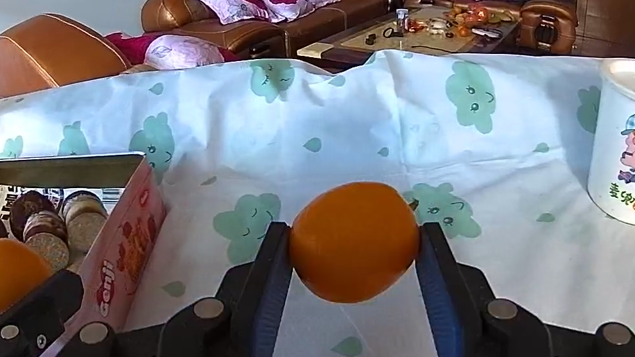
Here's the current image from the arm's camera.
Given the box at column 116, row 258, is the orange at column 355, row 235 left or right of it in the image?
right

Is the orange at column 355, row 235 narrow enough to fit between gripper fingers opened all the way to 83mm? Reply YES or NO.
YES.

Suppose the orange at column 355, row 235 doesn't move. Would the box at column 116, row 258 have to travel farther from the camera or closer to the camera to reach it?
closer

